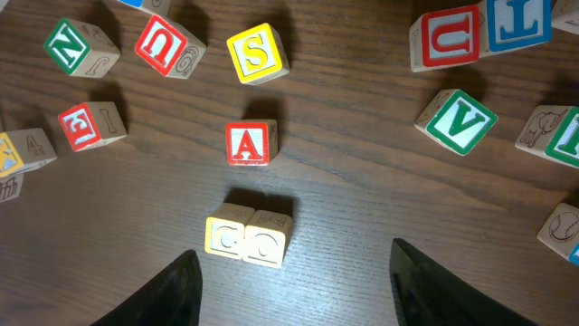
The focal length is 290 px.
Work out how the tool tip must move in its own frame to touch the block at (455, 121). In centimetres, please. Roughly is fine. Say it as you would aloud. Right by ten centimetres / up by two centimetres / forward by ten centimetres
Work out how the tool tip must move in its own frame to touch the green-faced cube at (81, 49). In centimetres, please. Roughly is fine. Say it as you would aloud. Left by fifteen centimetres / up by six centimetres / forward by fifteen centimetres
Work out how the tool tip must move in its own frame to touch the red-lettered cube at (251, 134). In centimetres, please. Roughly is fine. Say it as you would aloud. Left by two centimetres / up by one centimetre / forward by eleven centimetres
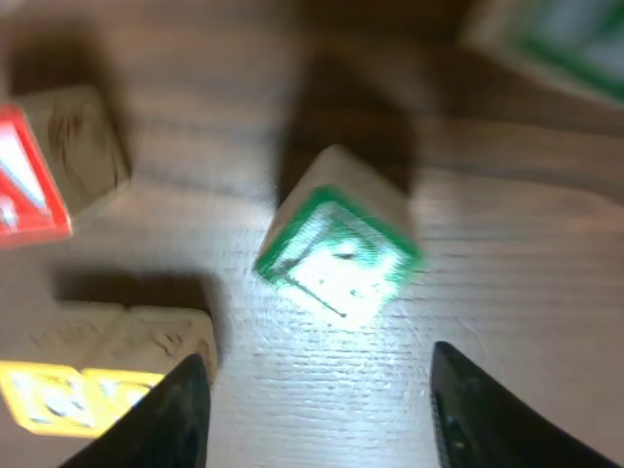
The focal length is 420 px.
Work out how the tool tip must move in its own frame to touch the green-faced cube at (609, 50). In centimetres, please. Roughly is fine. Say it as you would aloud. Right by five centimetres / up by seven centimetres / forward by one centimetre
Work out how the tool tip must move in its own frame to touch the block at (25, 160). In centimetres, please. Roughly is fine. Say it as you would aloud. Left by six centimetres / up by five centimetres / forward by two centimetres
